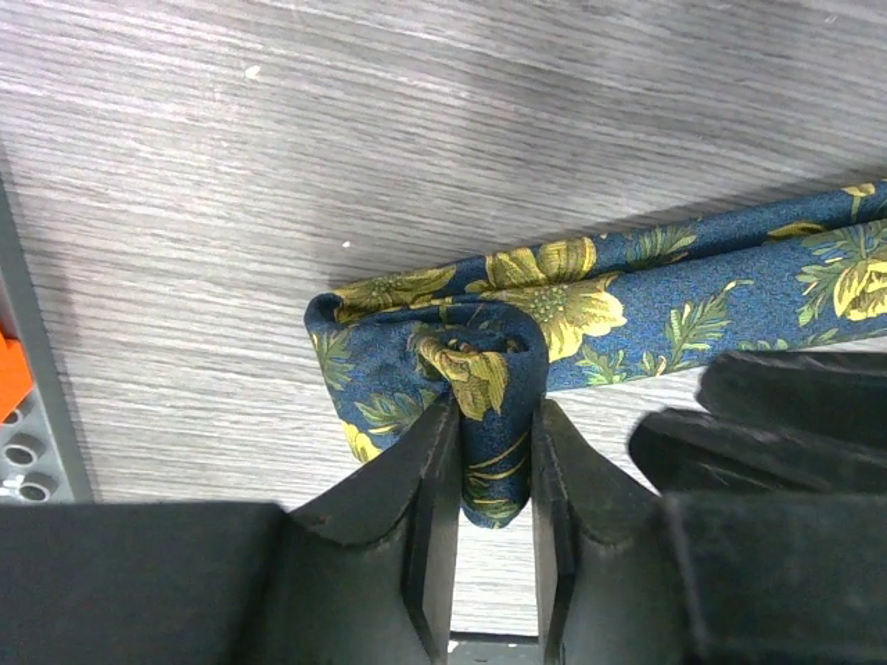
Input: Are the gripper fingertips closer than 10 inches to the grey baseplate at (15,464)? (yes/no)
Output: Yes.
